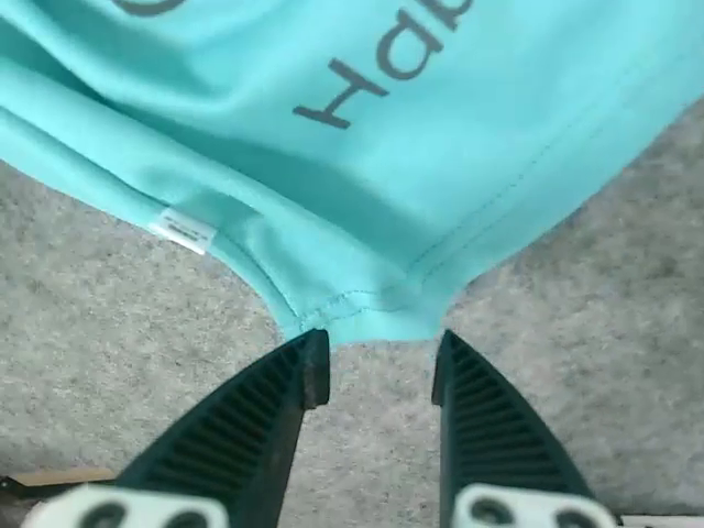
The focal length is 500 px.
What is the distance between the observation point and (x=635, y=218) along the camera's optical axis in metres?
0.154

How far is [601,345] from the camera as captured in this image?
0.592 feet

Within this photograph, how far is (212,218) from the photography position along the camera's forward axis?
6.41 inches

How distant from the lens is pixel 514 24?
5.06 inches

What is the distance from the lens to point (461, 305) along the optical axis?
0.577ft

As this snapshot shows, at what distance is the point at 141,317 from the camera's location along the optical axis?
0.191m

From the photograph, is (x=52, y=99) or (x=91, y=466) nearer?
(x=52, y=99)

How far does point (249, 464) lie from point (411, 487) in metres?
0.166

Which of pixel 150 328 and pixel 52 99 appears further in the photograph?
pixel 150 328

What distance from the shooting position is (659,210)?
0.500ft

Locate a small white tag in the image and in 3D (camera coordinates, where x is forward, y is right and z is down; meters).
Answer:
(184, 231), at (0.161, -0.053, -0.009)

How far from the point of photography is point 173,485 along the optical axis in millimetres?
80

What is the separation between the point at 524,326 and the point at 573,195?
0.170 ft

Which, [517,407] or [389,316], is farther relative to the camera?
[389,316]

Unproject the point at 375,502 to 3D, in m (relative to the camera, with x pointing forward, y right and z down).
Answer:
(0.239, 0.013, 0.115)

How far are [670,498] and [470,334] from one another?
0.432 ft

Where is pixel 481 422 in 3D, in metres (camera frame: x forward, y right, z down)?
(0.097, 0.026, 0.031)
